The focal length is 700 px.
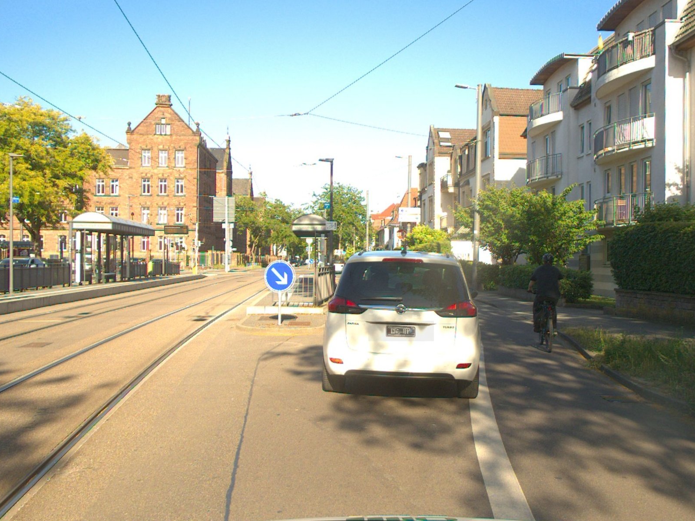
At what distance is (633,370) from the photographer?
967 cm

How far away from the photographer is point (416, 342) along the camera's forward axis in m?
7.46

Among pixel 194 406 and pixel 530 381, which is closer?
pixel 194 406

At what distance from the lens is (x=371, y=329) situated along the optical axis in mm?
7569

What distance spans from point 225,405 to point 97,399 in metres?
1.58

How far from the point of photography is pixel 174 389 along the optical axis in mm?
8395

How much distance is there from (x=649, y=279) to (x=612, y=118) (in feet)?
45.5

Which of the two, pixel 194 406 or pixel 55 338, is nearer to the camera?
pixel 194 406

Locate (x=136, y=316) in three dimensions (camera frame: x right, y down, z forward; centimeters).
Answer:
(-560, 141, 1878)

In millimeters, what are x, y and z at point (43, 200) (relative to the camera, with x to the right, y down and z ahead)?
(-22175, -4143, 51674)

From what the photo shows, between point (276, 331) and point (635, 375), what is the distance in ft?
24.0

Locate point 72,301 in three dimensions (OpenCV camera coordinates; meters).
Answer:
(-9.35, 1.31, 24.10)

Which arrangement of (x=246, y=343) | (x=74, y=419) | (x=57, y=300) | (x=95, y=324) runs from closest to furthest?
(x=74, y=419), (x=246, y=343), (x=95, y=324), (x=57, y=300)

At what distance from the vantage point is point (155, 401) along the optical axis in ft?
25.2

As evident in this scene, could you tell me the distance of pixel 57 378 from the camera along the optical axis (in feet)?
30.2

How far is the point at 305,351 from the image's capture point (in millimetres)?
11604

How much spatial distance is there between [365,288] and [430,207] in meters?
63.1

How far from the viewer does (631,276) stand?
18.2m

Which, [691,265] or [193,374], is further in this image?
[691,265]

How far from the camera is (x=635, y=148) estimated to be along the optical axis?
26137mm

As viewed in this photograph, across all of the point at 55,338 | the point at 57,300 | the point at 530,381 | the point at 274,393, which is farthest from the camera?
the point at 57,300

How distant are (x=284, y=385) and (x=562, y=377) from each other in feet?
12.9

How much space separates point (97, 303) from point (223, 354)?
14559mm
